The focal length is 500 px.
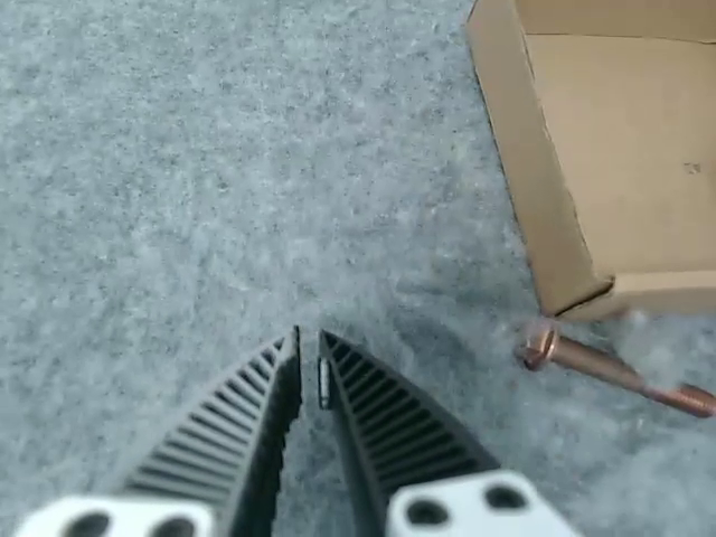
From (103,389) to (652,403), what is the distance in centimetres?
17.8

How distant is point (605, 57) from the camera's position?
232mm

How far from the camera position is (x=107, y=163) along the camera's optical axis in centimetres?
19.2

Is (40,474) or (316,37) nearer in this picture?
(40,474)

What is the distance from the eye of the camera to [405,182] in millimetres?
198

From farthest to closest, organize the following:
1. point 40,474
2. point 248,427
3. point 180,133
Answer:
1. point 180,133
2. point 40,474
3. point 248,427

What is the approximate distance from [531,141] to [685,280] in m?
0.068

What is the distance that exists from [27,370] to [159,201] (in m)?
0.070

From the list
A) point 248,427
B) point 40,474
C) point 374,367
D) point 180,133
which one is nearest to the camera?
point 248,427

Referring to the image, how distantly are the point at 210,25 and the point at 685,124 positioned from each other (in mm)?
212

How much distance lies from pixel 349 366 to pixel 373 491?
0.039 meters

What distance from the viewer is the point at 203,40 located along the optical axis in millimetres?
221

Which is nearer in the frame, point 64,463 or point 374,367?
point 374,367

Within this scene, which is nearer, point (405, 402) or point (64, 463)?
point (405, 402)

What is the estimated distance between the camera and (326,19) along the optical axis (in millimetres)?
230

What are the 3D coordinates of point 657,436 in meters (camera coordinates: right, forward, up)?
(0.098, 0.164, -0.054)

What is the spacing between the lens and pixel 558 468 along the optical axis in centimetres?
15.8

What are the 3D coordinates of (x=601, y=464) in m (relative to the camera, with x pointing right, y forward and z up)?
(0.077, 0.159, -0.061)

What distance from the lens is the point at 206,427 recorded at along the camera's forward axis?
0.299ft

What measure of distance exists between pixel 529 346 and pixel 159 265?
0.130m

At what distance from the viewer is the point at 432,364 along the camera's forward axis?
6.63 inches

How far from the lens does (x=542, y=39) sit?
0.233 metres

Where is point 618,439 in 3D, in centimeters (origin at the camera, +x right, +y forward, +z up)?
(8.4, 16.3, -5.4)
